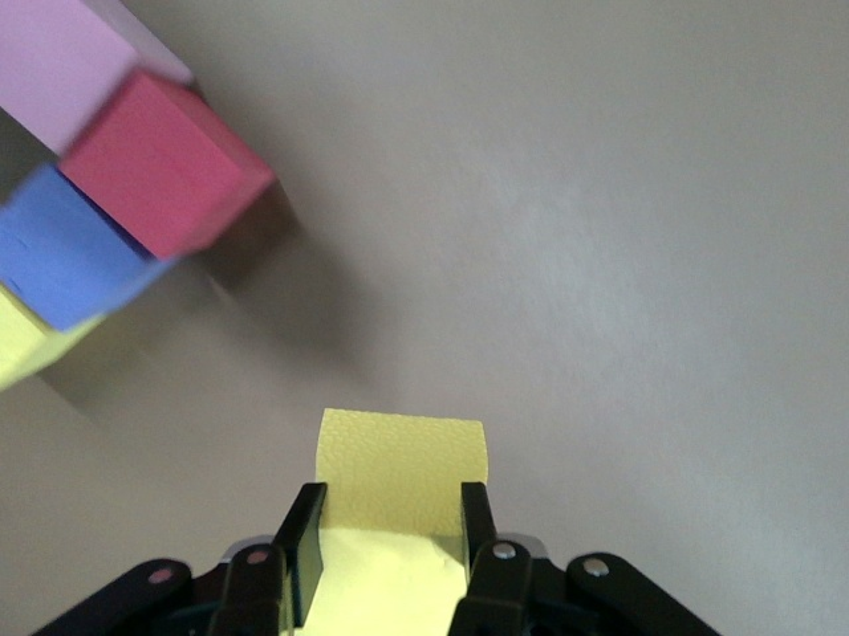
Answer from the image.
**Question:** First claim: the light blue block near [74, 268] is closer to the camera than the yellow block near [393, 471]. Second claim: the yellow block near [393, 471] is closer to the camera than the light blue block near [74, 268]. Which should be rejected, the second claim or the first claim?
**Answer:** the first claim

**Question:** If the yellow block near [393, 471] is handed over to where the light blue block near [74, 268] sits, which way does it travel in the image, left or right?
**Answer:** left

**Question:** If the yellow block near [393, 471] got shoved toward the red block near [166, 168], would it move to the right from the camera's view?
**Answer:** no

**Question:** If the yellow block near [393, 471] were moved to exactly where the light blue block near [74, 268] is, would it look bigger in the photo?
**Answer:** no

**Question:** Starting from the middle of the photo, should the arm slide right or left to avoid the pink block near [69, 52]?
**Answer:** right

